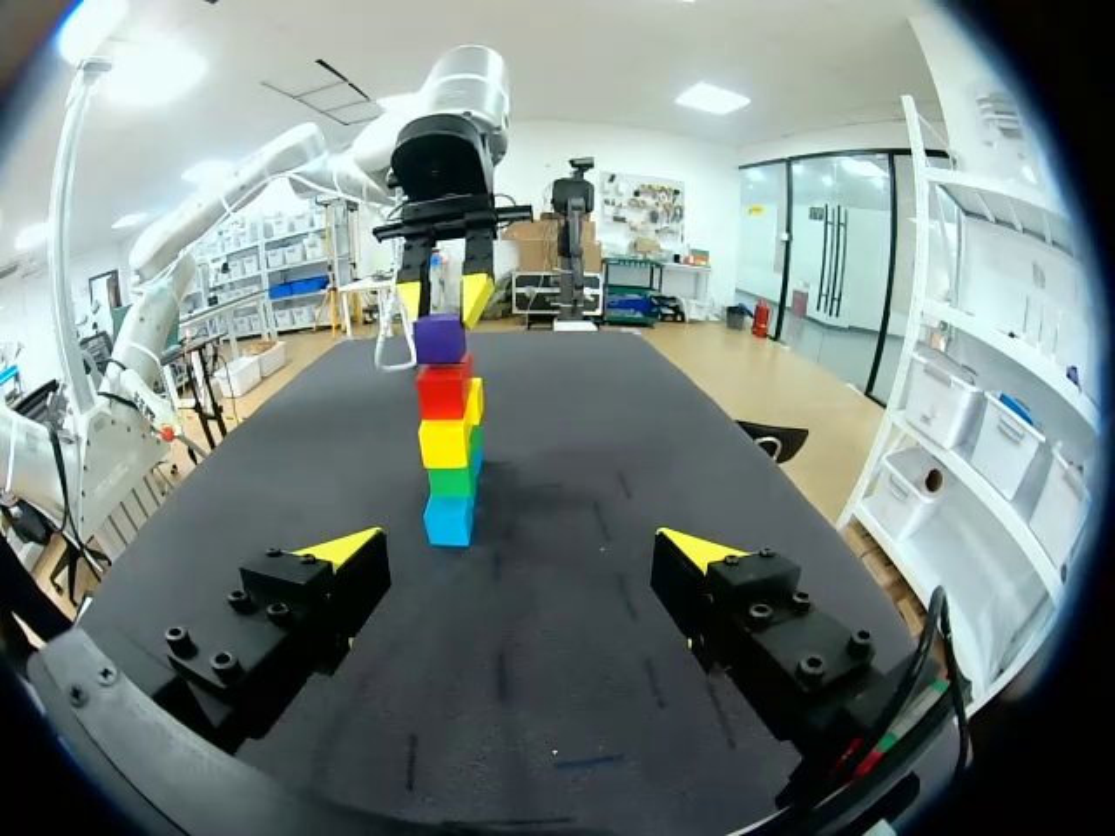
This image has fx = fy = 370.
Query: In the robot's view, is the blue cube at x=446, y=514 narrower than 0.62 inches?
Result: Nope.
Query: How far should the purple cube at x=439, y=335 move left/right, up/down and forward/back, in the camera's frame, to reach where the red cube at x=443, y=384 is? (Unit: inches) Use signs: + is left and up and forward.
Result: (-0.1, -1.3, -0.1)
Query: If the blue cube at x=446, y=514 marks the destination, how far should the purple cube at x=439, y=335 travel left/right, up/down and forward/back as the camera sees it? (Unit: inches) Positive means left and up and forward.
Result: (0.0, -4.9, 0.4)
Query: Looking at this image, is the yellow cube at x=443, y=439 too wide for a gripper whose fingers open to 1.9 inches?
Result: Nope.
